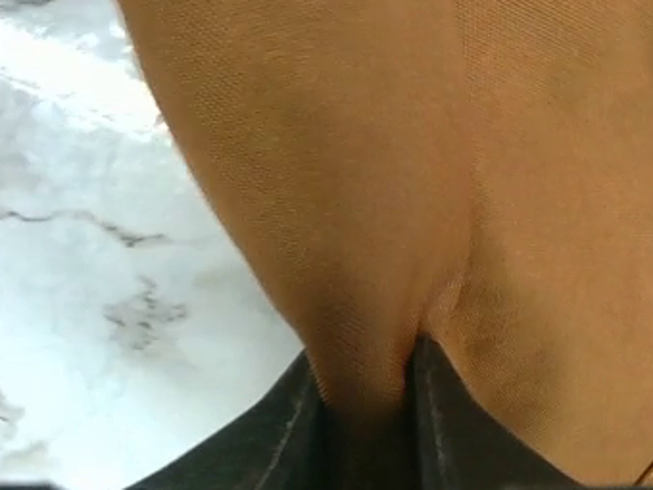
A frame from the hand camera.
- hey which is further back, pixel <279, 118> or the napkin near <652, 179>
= napkin near <652, 179>
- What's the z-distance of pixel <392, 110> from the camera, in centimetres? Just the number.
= 12.7
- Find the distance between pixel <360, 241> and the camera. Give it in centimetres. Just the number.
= 12.8
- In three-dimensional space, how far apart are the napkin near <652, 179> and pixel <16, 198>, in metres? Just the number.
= 0.122
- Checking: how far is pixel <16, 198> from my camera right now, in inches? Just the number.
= 5.8
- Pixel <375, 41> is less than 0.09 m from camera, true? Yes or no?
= No
